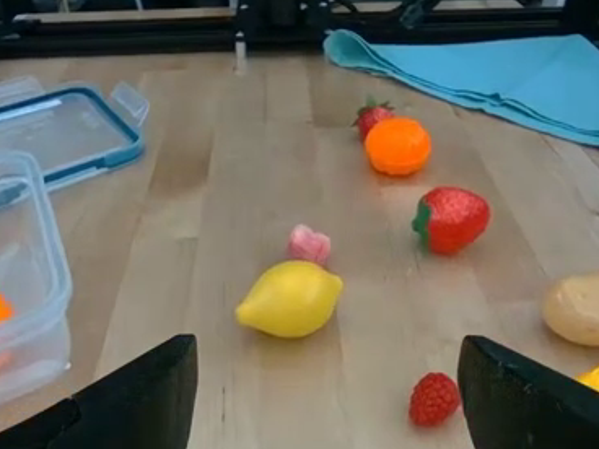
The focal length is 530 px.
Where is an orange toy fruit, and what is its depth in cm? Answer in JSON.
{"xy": [399, 139], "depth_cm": 41.9}
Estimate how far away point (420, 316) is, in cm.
32.3
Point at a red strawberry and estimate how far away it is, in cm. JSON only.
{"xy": [435, 392], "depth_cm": 26.2}
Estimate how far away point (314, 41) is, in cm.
63.8
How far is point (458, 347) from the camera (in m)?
0.30
